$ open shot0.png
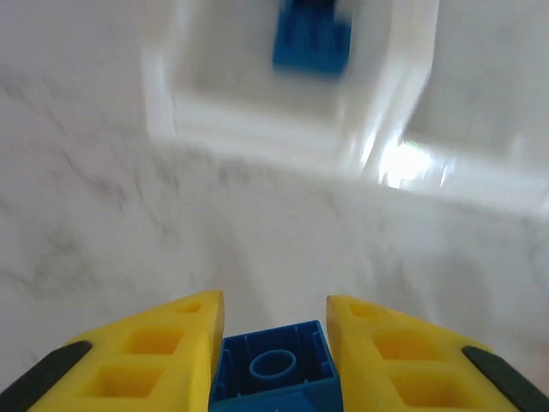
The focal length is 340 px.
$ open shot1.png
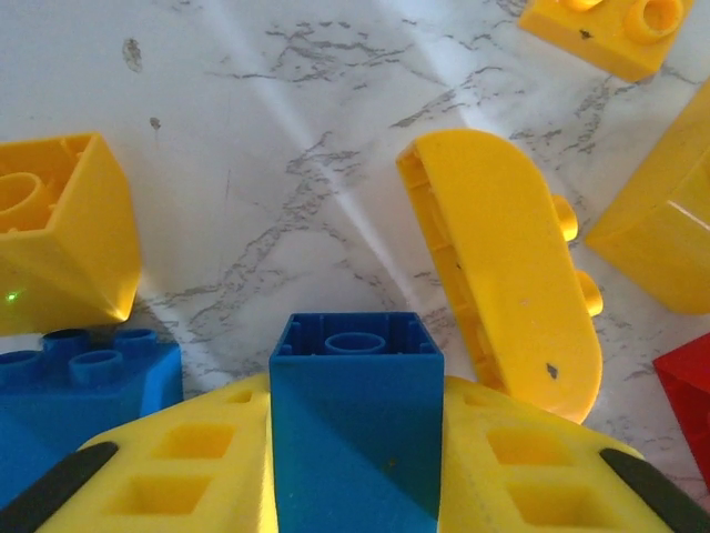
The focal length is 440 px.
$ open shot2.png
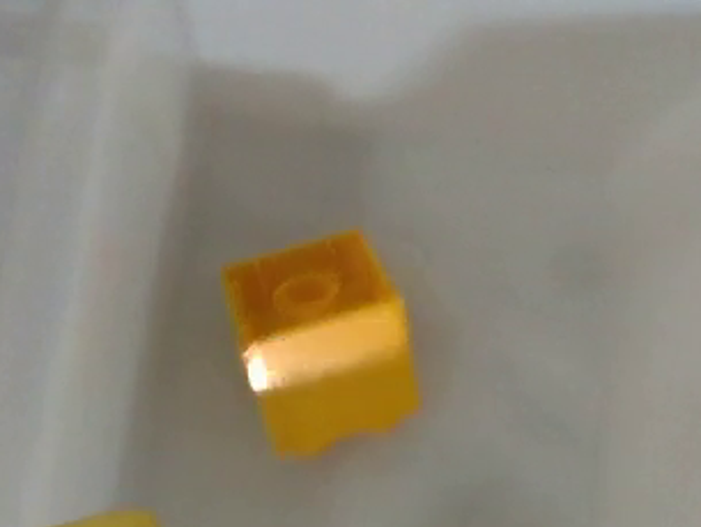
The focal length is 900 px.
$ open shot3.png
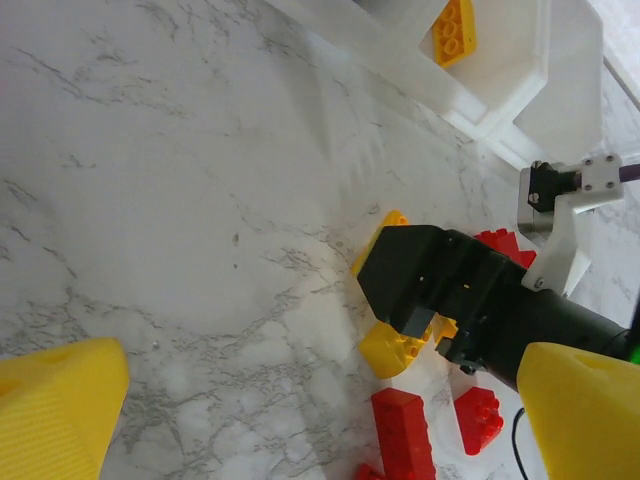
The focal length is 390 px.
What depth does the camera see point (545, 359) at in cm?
8.4 cm
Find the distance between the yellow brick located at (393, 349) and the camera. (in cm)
27.4 cm
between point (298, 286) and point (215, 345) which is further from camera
Point (298, 286)
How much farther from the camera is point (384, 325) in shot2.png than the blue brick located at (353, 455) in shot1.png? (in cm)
9.4 cm
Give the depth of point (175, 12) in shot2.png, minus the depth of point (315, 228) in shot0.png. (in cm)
-5.5 cm
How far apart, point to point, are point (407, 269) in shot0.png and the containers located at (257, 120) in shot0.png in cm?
13.3 cm
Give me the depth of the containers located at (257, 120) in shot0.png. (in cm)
17.5 cm
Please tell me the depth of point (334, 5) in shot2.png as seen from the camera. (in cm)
16.1 cm
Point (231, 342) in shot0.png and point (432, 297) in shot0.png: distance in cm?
16.6 cm
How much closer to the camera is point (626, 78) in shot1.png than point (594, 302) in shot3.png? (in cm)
40.1 cm
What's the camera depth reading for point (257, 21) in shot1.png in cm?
10.0 cm
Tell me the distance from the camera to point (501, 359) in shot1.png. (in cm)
8.0 cm
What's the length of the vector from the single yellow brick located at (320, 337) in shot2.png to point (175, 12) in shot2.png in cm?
6.3 cm
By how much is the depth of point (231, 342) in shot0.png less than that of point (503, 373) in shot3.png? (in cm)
10.1 cm
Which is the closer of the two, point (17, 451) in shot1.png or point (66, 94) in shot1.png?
Point (17, 451) in shot1.png
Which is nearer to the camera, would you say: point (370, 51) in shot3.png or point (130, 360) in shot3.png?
Point (130, 360) in shot3.png
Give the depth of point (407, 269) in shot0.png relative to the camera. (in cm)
21.5 cm
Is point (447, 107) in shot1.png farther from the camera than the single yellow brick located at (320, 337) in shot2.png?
No
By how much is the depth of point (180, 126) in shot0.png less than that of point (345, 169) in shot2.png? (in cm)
3.1 cm
